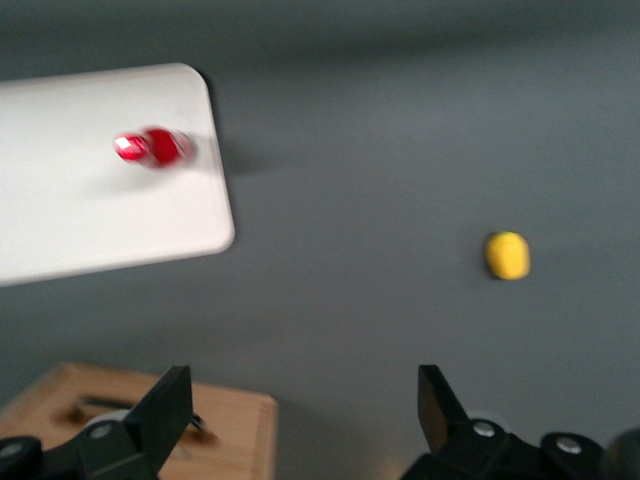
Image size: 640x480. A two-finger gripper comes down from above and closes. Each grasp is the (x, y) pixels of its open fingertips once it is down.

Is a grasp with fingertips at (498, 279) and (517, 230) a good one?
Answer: Yes

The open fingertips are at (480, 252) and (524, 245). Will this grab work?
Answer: Yes

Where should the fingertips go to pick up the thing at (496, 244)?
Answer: [[481, 265], [525, 241]]

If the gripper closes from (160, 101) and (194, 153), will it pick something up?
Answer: No

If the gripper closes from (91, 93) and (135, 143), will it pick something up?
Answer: No

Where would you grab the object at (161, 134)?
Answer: [[123, 122], [160, 174]]

